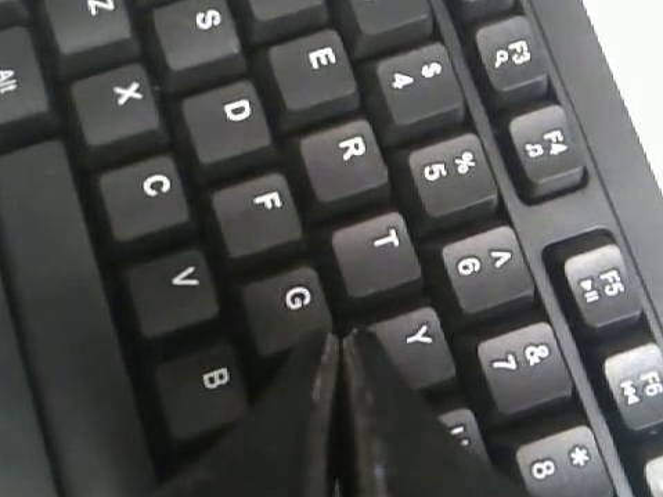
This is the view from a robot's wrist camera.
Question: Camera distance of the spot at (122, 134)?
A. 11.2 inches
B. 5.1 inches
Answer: B

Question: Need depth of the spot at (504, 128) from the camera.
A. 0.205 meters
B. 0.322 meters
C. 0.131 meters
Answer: C

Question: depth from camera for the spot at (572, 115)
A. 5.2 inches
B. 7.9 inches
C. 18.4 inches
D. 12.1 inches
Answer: A

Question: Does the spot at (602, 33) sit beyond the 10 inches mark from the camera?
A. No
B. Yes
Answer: A

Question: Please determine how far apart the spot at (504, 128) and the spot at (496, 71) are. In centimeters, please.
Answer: 1.1 centimeters

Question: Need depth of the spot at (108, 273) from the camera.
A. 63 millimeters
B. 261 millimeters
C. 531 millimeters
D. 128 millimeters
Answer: D

